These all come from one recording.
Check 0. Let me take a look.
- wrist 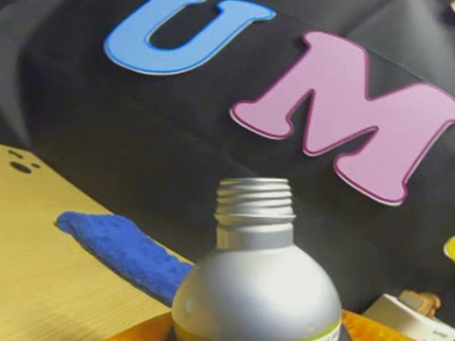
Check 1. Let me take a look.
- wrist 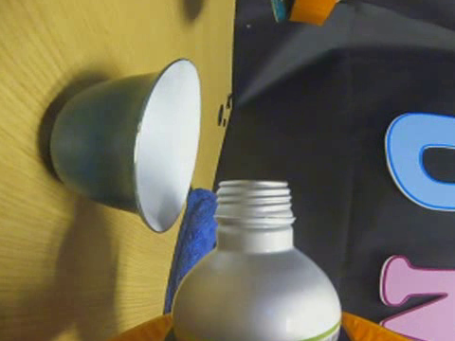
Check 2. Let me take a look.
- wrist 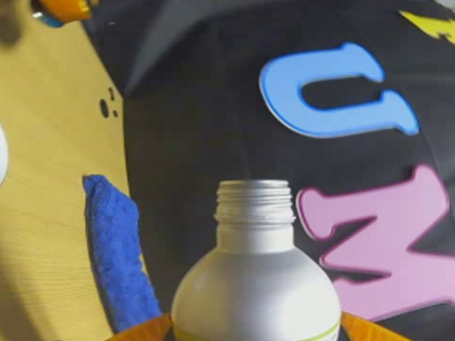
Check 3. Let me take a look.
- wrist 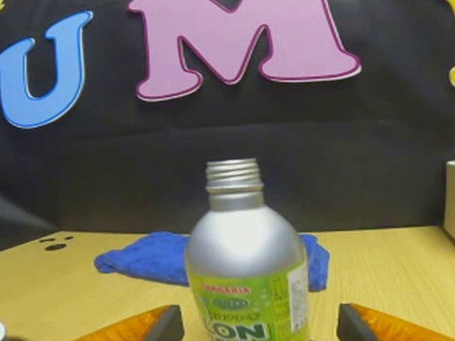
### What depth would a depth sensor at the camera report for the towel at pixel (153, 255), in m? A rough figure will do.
0.45 metres

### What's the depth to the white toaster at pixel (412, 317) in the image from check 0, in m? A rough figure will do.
0.41 metres

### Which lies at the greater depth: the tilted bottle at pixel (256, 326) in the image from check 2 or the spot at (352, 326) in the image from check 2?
the spot at (352, 326) in the image from check 2

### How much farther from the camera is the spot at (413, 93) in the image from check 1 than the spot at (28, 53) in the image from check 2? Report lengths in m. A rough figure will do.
0.22 metres

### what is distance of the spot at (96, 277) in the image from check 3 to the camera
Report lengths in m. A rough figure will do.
0.44 metres

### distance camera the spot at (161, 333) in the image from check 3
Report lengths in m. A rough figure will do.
0.11 metres

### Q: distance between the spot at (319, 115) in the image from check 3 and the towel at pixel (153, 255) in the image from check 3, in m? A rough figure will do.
0.37 metres

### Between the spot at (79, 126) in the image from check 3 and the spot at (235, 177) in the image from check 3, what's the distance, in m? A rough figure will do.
0.52 metres

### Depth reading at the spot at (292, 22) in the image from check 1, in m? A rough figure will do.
0.58 metres

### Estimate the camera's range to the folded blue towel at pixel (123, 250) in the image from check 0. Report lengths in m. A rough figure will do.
0.41 metres

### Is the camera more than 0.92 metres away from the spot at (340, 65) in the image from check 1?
no

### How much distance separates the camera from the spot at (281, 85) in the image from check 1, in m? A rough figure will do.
0.62 metres

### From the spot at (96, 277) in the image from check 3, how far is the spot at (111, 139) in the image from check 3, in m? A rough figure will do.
0.29 metres

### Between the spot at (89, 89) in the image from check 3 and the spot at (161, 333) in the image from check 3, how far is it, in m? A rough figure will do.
0.56 metres

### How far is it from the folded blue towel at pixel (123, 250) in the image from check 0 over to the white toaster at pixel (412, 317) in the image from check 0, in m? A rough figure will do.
0.52 metres

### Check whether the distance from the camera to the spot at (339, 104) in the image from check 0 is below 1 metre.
yes

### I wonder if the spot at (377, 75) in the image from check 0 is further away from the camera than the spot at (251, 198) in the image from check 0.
yes

